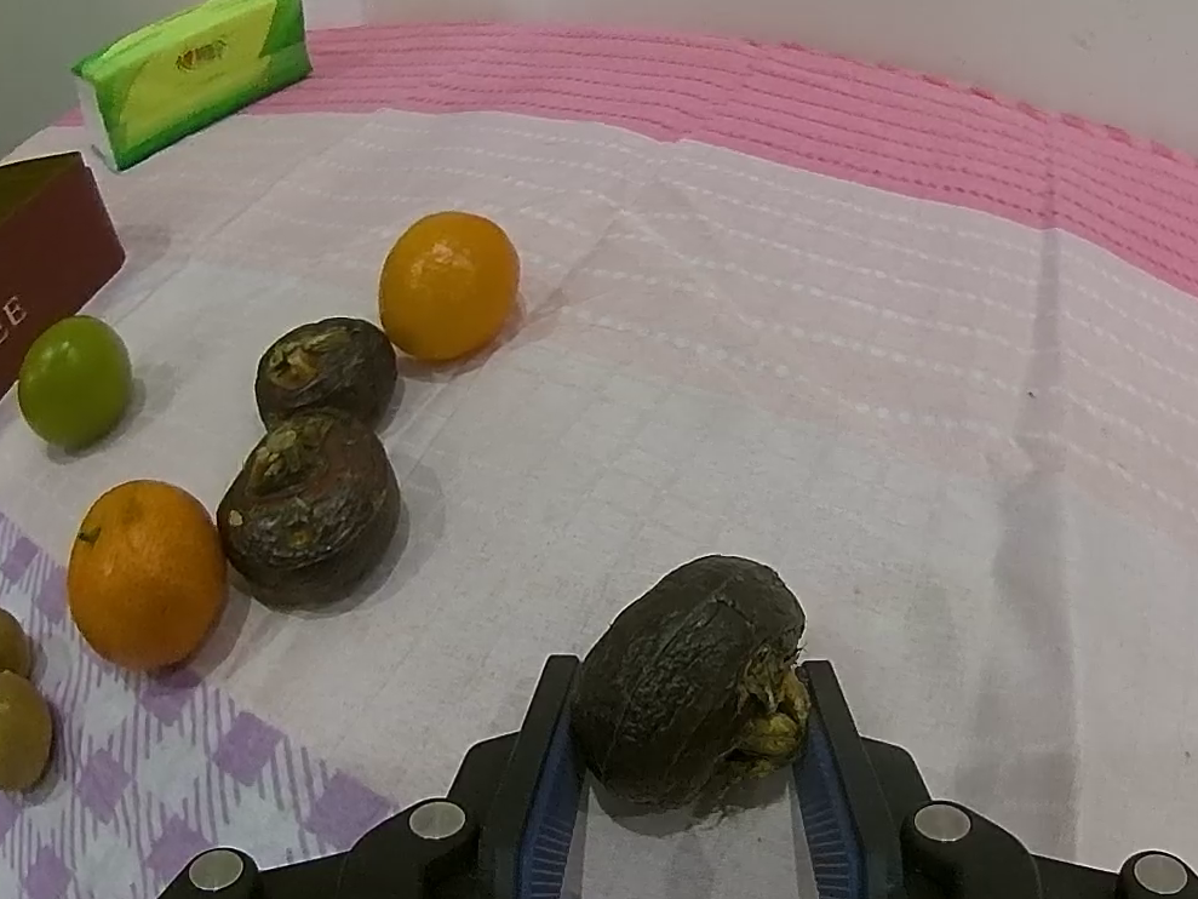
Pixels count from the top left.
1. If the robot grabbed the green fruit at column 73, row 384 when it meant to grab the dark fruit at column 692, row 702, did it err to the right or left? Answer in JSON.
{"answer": "left"}
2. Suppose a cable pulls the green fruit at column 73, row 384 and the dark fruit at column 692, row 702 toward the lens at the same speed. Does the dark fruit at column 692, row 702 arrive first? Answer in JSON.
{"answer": "yes"}
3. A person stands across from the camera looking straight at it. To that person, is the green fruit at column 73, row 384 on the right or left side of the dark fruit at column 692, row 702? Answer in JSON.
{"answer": "right"}
